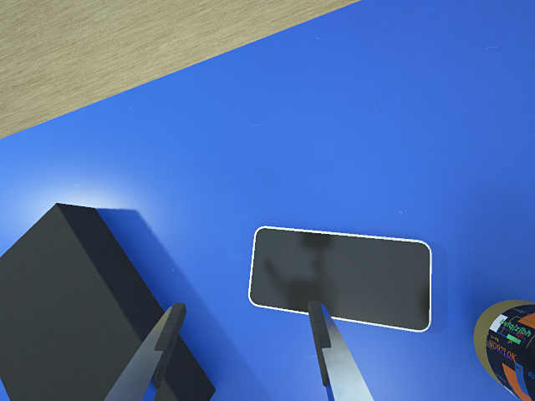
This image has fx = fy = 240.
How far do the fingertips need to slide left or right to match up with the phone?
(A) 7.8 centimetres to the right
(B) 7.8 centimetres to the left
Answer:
(A) 7.8 centimetres to the right
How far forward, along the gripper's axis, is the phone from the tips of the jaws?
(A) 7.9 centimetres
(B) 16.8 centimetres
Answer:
(A) 7.9 centimetres
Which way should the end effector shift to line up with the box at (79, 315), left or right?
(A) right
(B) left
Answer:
(B) left
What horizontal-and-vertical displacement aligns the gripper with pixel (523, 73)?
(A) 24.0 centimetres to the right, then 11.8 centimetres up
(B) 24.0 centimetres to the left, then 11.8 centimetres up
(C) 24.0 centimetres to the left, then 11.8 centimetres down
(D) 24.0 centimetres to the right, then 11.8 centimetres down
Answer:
(A) 24.0 centimetres to the right, then 11.8 centimetres up
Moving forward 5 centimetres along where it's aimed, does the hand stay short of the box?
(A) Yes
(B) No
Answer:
(A) Yes
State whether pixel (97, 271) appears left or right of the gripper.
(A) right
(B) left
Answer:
(B) left
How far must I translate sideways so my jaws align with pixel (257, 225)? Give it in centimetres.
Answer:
0.2 centimetres to the right
